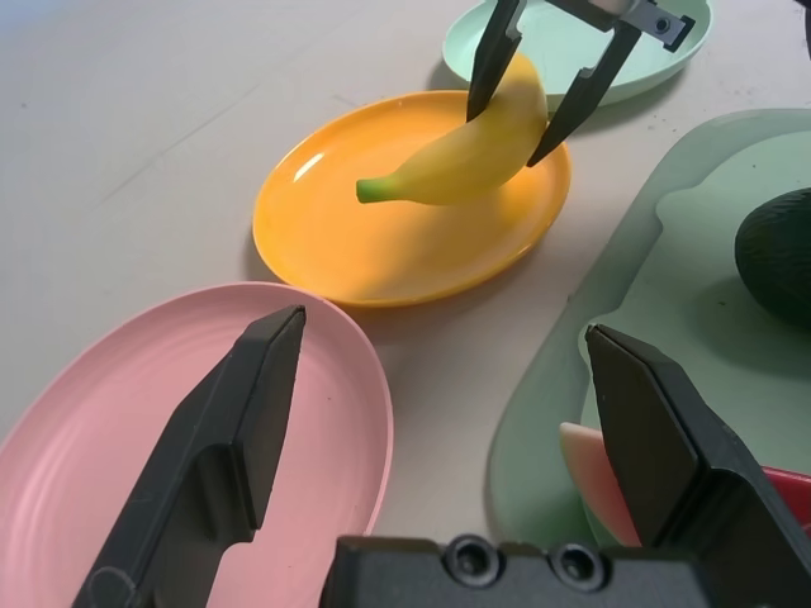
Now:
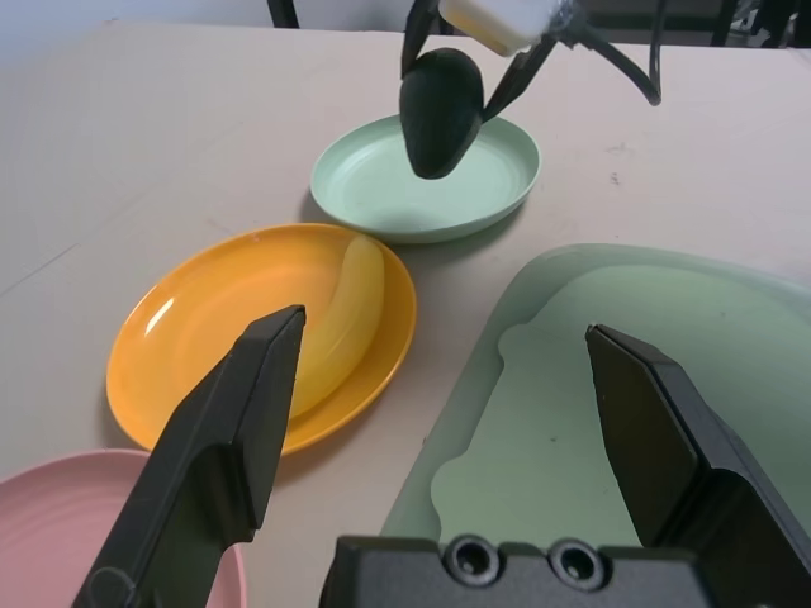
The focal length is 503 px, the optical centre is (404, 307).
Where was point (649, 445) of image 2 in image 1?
on the gripper
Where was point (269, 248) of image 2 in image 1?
[406, 111]
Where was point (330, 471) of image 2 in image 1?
[473, 317]
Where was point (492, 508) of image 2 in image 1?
hidden
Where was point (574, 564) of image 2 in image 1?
on the gripper
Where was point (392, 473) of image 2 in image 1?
[538, 322]
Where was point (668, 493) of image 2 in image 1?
on the gripper
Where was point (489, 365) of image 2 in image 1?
[646, 228]
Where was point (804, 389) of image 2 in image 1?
out of view
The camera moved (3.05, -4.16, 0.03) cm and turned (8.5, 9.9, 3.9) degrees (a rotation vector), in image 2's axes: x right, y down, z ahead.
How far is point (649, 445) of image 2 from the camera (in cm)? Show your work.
In image 1: it moves with the camera, so can't triangulate
Depth by eye ≈ 9.3 cm
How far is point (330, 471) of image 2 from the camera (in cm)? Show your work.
In image 1: (473, 317)
Lens distortion: small
With the camera's turn undone = (473, 317) rotated by (-8.5, -9.9, -3.9) degrees = (389, 390)
Parallax in y = 390 - 471 = -81 px
Pixels from centre = 390 - 307 = 83 px
Depth = (focal length × move down - pixels from centre × move ahead) / parallax = (503 × (-4.16) - 83 × 0.03) / (-81) = (-2092.48 - 2.49) / (-81) = -2094.97 / (-81) = 25.9 cm
